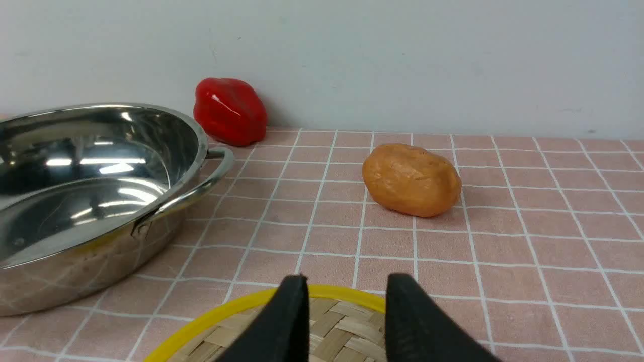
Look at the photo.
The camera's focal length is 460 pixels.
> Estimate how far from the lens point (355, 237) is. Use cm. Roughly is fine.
Estimated at 40 cm.
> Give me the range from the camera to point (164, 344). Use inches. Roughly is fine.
It's about 11 in away.
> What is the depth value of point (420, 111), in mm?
Roughly 552 mm from the viewpoint.
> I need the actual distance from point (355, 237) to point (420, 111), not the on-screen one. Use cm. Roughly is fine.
It's about 22 cm.
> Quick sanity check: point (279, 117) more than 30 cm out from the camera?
yep
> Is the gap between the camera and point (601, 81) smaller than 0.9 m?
yep
